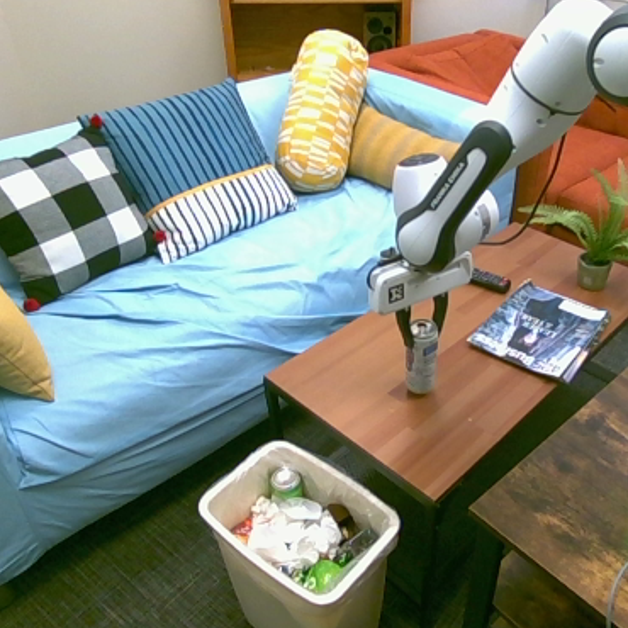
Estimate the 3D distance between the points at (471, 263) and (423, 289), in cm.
10.0
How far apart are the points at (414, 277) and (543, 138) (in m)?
0.368
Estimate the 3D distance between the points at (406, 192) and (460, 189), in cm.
16.8
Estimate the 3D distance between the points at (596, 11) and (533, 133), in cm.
15.3
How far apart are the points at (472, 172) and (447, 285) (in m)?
0.341
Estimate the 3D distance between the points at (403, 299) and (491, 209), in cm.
22.7
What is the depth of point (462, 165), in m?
0.879
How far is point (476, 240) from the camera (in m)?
1.002
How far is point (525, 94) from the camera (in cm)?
82.4
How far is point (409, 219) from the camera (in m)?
0.959
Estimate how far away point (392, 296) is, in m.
1.127
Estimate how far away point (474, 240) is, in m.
0.997
